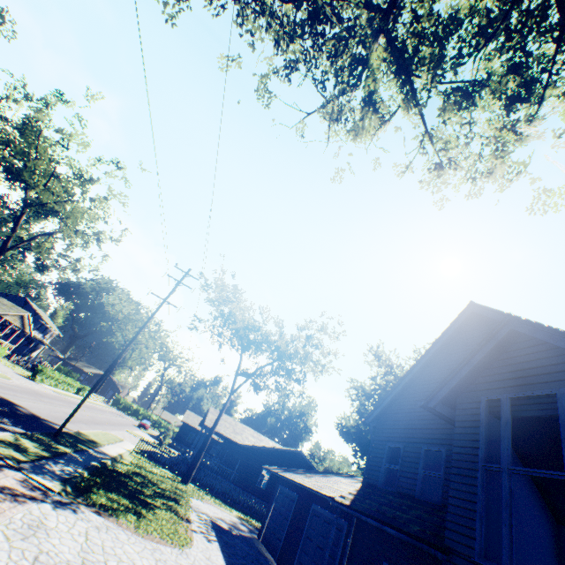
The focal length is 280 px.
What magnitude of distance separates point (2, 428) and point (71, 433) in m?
6.20

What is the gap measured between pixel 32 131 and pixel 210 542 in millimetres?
33047

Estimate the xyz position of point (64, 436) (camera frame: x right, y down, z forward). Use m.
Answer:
(-12.05, 8.50, 15.59)

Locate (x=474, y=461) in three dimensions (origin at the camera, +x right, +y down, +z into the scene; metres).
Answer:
(4.66, 4.34, 6.85)

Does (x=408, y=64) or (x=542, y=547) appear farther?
(x=542, y=547)

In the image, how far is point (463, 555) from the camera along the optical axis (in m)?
5.98

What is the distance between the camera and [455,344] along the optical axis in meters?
11.2

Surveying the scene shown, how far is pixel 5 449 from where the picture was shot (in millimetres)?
9539

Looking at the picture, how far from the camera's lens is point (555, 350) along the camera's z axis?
6.54m

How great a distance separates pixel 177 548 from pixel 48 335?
7320 centimetres

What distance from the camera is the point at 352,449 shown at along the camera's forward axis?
37.8 meters

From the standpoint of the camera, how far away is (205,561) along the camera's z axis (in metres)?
9.70

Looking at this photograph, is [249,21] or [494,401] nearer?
[494,401]

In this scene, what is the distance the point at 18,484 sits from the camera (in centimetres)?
790

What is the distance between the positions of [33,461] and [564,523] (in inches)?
889

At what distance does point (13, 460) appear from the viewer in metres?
9.05

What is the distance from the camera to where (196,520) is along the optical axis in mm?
14016

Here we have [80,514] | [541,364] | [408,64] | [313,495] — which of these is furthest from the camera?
[313,495]

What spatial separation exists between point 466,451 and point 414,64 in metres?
9.92

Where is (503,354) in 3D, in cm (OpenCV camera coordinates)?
(602, 196, 769)

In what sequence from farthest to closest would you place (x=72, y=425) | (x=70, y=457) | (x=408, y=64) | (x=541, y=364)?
(x=72, y=425) > (x=70, y=457) > (x=408, y=64) > (x=541, y=364)

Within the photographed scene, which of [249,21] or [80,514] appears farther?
[249,21]

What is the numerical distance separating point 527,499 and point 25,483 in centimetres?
2035
